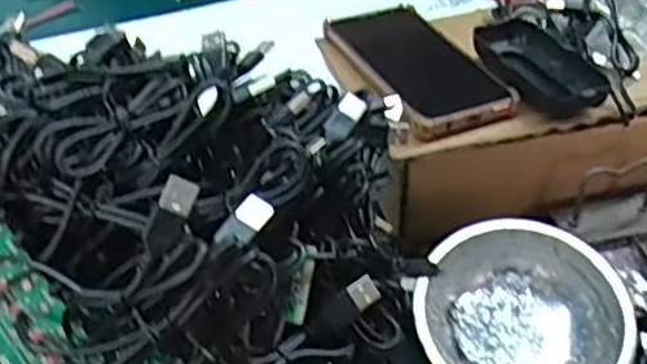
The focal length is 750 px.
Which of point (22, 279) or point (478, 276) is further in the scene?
point (478, 276)

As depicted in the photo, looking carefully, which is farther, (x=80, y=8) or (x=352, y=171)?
(x=80, y=8)

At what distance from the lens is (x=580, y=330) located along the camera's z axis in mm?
463

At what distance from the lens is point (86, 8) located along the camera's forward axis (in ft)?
2.762

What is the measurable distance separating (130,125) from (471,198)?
0.975ft

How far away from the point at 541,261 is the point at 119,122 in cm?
28.4

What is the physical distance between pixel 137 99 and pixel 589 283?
0.296m

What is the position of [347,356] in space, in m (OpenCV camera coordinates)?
(0.012, 0.087, 0.373)

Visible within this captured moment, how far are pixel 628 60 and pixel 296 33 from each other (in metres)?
0.434

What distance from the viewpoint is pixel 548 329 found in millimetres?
472

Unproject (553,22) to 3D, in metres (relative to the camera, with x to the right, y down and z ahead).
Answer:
(0.180, -0.125, 0.570)

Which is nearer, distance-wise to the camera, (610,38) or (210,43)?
(210,43)

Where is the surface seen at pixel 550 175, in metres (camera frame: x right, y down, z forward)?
(0.169, -0.005, 0.547)

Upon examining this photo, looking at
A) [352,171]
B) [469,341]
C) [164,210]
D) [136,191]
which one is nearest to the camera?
[164,210]

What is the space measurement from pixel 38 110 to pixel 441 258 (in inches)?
10.41

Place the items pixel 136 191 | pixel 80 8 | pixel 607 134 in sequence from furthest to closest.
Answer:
pixel 80 8 > pixel 607 134 > pixel 136 191

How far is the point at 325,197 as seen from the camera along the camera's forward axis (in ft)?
1.255

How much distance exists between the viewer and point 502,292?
1.598 ft

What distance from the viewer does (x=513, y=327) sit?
46.5 cm

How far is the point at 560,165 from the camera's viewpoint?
0.542m

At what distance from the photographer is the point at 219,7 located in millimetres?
864

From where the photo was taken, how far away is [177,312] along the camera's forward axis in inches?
12.03

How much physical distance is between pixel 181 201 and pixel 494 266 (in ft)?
0.839
